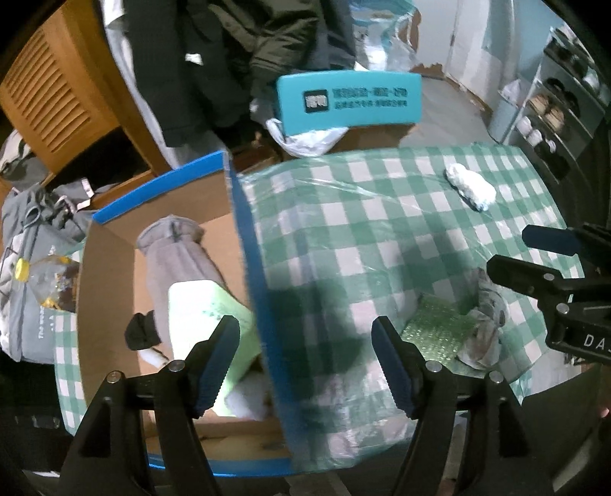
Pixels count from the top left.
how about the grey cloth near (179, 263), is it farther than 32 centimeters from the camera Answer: No
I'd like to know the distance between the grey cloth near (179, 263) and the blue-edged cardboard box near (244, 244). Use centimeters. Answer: It comes to 11.3 centimeters.
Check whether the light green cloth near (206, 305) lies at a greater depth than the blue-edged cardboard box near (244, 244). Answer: Yes
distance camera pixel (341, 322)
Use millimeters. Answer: Maybe 244 millimeters.
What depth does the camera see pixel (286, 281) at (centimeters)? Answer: The camera is 26.9 centimeters from pixel (286, 281).
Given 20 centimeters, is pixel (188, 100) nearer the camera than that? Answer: No
